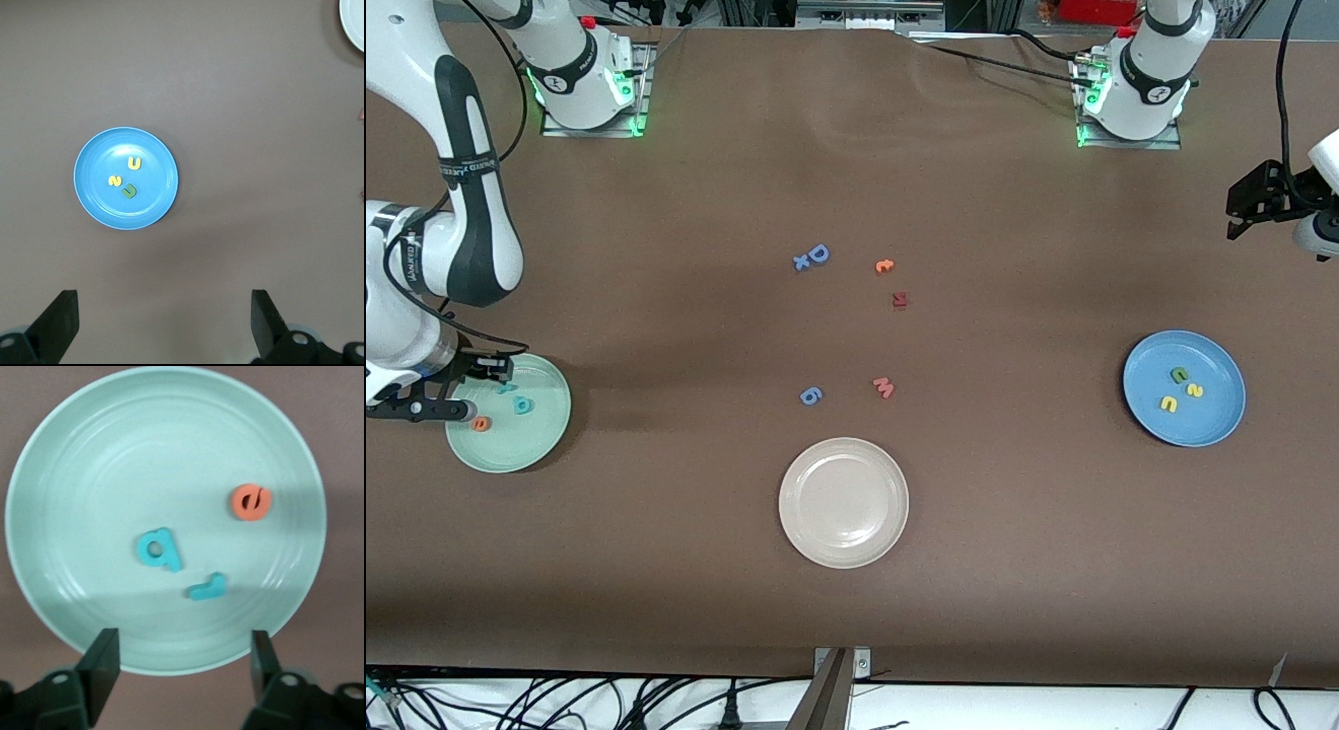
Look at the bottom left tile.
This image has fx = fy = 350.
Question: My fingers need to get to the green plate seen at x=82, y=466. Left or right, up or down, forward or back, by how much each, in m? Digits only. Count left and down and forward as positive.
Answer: (0.069, -0.088, 0.066)

